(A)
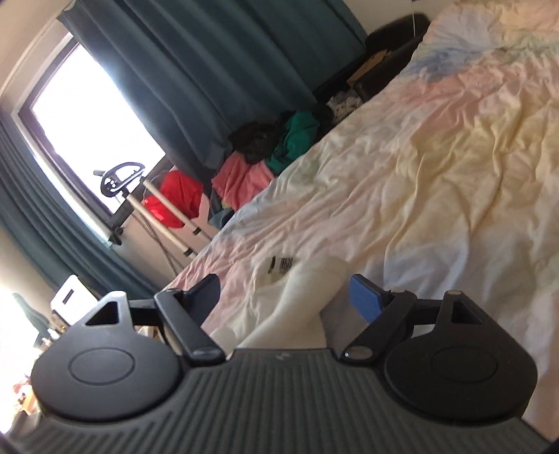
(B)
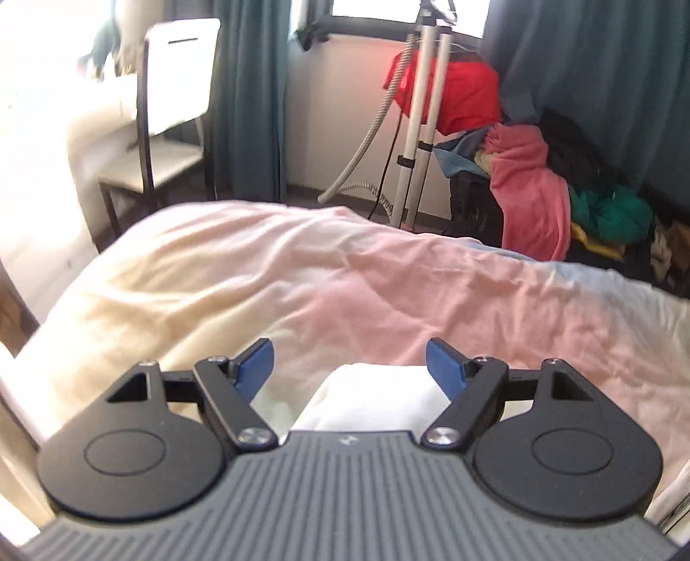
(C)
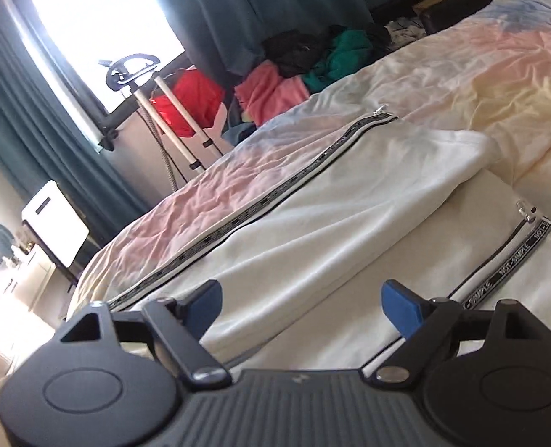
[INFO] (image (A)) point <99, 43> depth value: 107.5 centimeters.
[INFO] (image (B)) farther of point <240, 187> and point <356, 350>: Point <240, 187>.
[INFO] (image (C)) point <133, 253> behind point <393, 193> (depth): 27.4 centimeters.
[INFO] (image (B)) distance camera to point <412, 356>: 26.9 centimeters.
